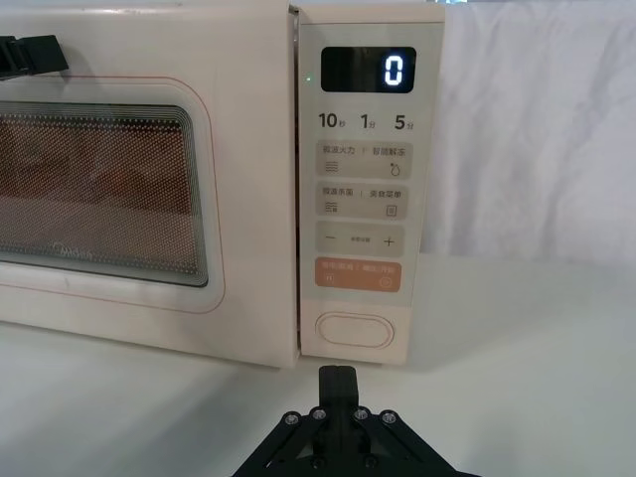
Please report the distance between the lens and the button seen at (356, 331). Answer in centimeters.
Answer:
Approximately 28.9 cm.
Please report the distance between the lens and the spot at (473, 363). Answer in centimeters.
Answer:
Approximately 31.9 cm.
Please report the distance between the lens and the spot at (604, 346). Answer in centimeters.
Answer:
Approximately 34.0 cm.
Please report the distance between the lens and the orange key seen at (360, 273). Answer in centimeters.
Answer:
Approximately 27.0 cm.
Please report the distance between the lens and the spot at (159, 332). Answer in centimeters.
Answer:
Approximately 32.2 cm.
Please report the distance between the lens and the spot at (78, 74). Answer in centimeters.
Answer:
Approximately 24.2 cm.
